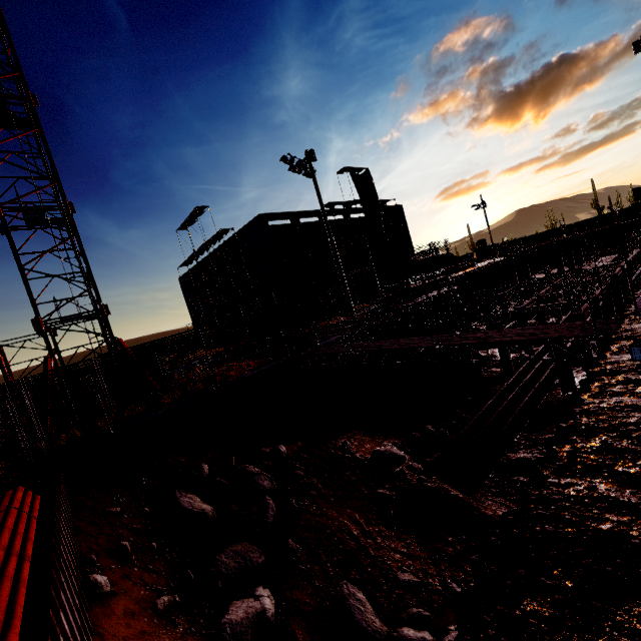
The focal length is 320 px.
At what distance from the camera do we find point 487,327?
115 ft

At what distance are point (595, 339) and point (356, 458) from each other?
988 cm

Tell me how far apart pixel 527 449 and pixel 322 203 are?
17512 mm

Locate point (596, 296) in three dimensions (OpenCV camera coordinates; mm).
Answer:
(20380, -1738, 23672)

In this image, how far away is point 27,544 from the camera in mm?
4438

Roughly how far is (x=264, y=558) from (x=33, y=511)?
5.62 m

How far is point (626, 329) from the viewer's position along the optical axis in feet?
23.3

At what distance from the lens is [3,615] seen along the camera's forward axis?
306 cm

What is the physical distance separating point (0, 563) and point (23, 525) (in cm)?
138

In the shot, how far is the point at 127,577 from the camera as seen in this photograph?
7285 mm

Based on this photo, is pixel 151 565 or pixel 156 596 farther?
pixel 151 565

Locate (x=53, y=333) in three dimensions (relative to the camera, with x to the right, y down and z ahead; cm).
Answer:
(-1491, 70, 1791)

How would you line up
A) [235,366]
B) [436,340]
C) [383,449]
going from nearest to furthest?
1. [436,340]
2. [383,449]
3. [235,366]

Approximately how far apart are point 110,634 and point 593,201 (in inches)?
3504

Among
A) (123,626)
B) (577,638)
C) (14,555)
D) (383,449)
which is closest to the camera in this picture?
(577,638)

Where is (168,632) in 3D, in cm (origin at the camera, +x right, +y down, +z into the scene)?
(-310, 637, 654)

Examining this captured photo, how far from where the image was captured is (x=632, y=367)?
17.6 ft

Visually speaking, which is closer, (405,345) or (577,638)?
(577,638)

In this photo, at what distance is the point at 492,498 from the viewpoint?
12.6 metres

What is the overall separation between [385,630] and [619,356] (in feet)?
23.8

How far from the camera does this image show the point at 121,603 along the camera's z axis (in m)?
6.61

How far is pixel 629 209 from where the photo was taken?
5431 cm

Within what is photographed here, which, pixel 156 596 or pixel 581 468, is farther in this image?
pixel 156 596
